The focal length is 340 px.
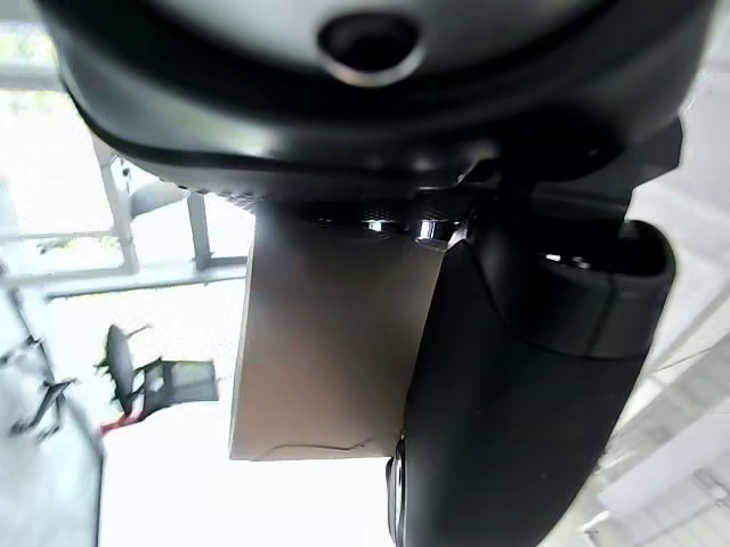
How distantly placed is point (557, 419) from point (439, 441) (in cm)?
2.4

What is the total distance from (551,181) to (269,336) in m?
0.07

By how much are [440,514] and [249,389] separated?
54 millimetres

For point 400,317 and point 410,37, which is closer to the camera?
point 410,37

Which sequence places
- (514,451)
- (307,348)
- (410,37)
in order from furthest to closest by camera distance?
(307,348) → (514,451) → (410,37)

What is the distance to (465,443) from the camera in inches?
2.62

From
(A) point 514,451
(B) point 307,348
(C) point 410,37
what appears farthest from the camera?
(B) point 307,348

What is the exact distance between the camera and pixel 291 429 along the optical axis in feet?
0.30

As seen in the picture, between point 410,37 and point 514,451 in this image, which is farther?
point 514,451

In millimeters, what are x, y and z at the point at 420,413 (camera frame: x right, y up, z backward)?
(9, -31, -84)

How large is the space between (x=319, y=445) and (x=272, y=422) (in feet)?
0.05

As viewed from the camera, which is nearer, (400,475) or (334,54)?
(334,54)

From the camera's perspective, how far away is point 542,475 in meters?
0.07

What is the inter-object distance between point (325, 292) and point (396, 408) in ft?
0.12

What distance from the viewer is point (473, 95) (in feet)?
0.16

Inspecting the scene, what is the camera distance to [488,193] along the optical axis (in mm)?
65

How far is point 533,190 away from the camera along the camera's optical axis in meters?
0.06

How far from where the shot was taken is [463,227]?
0.07m

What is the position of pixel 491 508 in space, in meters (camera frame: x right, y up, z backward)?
(0.023, -0.046, -0.072)

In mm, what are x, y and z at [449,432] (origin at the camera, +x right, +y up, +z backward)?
(14, -30, -71)

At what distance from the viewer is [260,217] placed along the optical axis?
0.271 ft

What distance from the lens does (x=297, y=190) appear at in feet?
0.22

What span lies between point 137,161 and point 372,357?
6.6 centimetres
